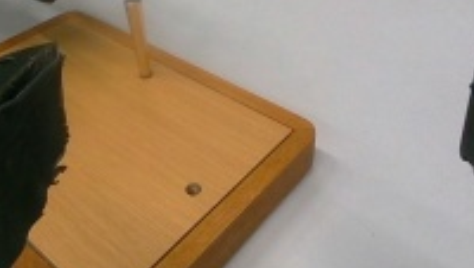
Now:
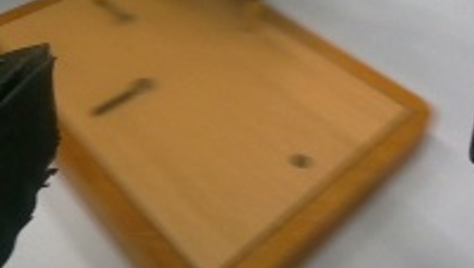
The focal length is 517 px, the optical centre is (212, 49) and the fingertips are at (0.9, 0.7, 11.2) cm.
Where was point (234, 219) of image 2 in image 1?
[129, 251]
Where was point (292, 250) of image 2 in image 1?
out of view
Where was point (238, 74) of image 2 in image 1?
[135, 117]
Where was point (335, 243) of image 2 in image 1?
[234, 263]
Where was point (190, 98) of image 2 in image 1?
[90, 144]
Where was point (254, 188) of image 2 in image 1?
[149, 220]
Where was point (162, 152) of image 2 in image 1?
[62, 198]
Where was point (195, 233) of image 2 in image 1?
out of view
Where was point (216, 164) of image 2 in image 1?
[114, 202]
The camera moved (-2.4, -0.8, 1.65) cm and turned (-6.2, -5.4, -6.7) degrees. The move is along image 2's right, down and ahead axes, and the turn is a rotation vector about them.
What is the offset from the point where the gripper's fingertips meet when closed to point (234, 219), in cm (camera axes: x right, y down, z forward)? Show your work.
Same point in image 1: (129, 251)
Lens distortion: small
Without the rotation = (129, 251) rotated by (6.2, 5.4, 6.7) degrees = (162, 179)
Parallax in x = 162 - 234 = -72 px
Pixels from centre = 162 - 212 = -50 px
Depth = (focal length * move right - pixels from centre * move ahead) / parallax = (517 * (-2.4) - (-50) * 1.65) / (-72) = (-1240.8 - (-82.5)) / (-72) = -1158.3 / (-72) = 16.1 cm
Right of the camera = (x - centre x) * depth / focal length = (234 - 212) * 16.1 / 517 = 0.7 cm
Down from the camera = (y - centre y) * depth / focal length = (219 - 49) * 16.1 / 517 = 5.3 cm
From the fingertips = (right, down, depth) - fingertips = (0.7, 5.3, 16.1) - (0.9, 0.7, 11.2) = (-0.2, 4.6, 4.9) cm
Would the fingertips close on that exact spot? no
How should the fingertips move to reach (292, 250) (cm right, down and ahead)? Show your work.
Same point in image 1: out of view, so can't triangulate
Depth by eye: about 15.3 cm
Right of the camera = (x - centre x) * depth / focal length = (292 - 212) * 15.3 / 517 = 2.4 cm
Down from the camera = (y - centre y) * depth / focal length = (250 - 49) * 15.3 / 517 = 5.9 cm
From the fingertips = (right, down, depth) - fingertips = (2.4, 5.9, 15.3) - (0.9, 0.7, 11.2) = (1.5, 5.2, 4.1) cm
Would the fingertips close on that exact spot? no
